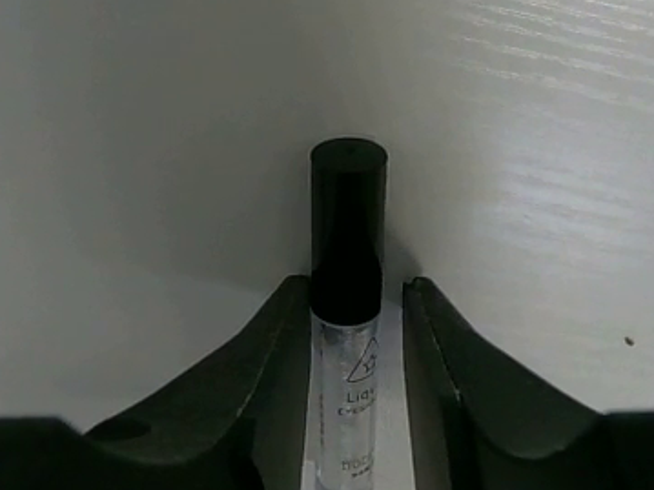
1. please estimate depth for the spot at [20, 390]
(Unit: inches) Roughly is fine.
7 in
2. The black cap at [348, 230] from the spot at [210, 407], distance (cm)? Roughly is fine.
5 cm
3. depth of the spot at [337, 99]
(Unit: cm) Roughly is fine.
13 cm
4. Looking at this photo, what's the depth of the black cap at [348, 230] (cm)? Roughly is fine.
13 cm
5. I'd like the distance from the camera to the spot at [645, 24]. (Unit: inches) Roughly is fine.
5 in
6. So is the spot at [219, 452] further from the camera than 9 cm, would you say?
no
